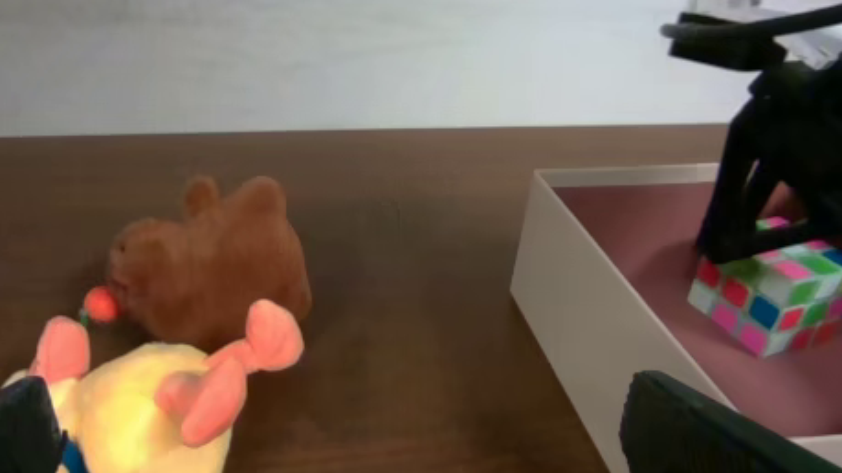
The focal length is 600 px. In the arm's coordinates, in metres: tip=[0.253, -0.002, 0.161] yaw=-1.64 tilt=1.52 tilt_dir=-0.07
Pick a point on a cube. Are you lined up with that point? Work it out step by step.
Cube: pixel (776, 299)
Where the gripper would land if lowered vertically: below the picture
Offset right in the picture ≈ 0.246 m
Offset up in the picture ≈ 0.196 m
Picture right, in the arm's axes = (cos(yaw), sin(yaw)) = (cos(-1.64), sin(-1.64)) = (-0.069, -0.998)
Picture up, in the arm's axes = (-sin(yaw), cos(yaw)) = (0.998, -0.069)
Move = offset right * picture right + offset up * picture up = 0.246 * (-0.069, -0.998) + 0.196 * (0.998, -0.069) = (0.179, -0.259) m
Target = tip + move = (0.253, -0.002) + (0.179, -0.259) = (0.432, -0.261) m
Length of the move = sqrt(0.179^2 + (-0.259)^2) = 0.315 m
Lined up (within 0.02 m)? 0.315 >= 0.02, so no
